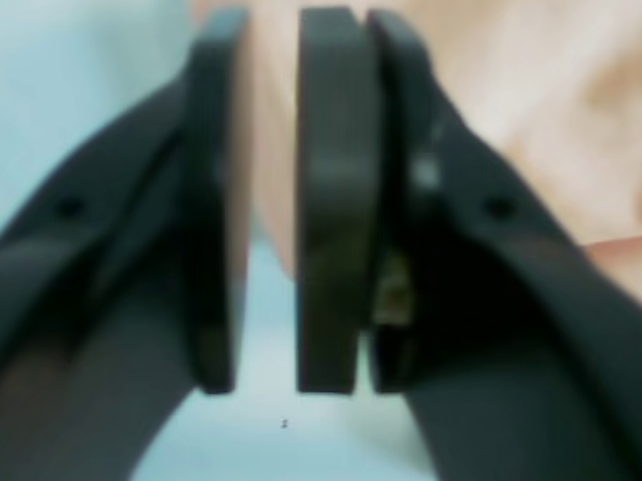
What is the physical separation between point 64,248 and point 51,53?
0.187 metres

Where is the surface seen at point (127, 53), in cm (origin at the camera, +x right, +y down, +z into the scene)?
(-5.3, -5.1, 23.8)

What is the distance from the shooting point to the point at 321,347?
10.0 cm

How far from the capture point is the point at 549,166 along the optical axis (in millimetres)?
192

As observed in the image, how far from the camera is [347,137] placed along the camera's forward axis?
91 mm

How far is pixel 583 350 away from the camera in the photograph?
0.070m

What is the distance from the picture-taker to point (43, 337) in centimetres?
7.4

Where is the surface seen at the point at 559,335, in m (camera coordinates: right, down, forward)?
(0.019, 0.007, 0.073)

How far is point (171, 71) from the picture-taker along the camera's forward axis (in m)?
0.234

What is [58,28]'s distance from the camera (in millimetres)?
247

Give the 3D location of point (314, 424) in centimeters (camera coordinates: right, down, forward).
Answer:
(-0.2, 5.0, 25.7)

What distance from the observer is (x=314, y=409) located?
255 millimetres

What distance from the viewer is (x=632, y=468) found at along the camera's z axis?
0.063 m
